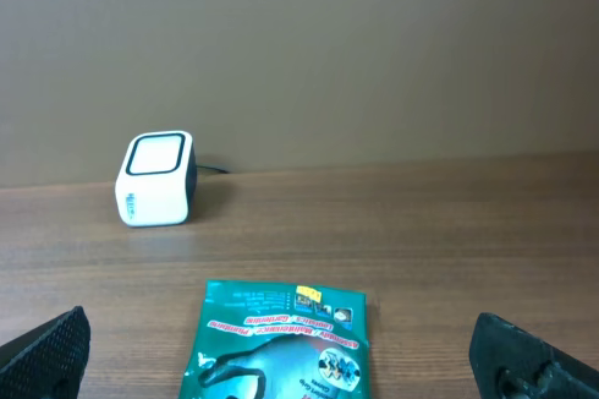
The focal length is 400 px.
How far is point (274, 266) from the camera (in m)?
0.421
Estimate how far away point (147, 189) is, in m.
0.496
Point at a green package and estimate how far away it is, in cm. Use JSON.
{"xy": [279, 354], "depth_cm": 28.1}
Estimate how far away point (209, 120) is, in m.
0.612
